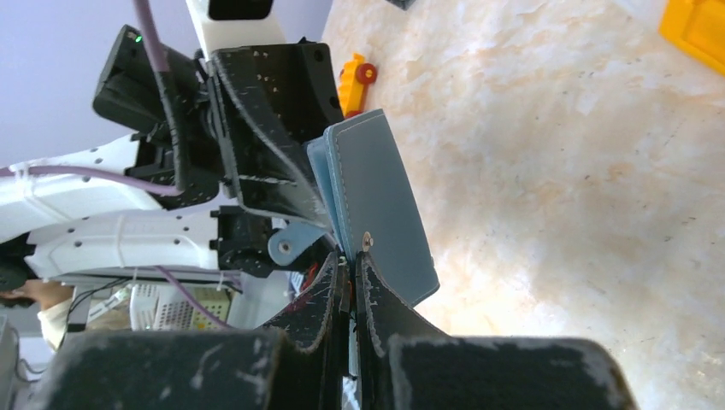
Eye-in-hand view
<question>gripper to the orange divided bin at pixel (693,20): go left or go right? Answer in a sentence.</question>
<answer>To reach the orange divided bin at pixel (693,20), the hand has to go right.</answer>
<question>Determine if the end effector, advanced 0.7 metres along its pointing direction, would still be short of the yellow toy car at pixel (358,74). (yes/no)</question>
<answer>no</answer>
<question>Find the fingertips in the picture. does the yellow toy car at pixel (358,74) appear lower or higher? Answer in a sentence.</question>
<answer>The yellow toy car at pixel (358,74) is higher in the picture.</answer>
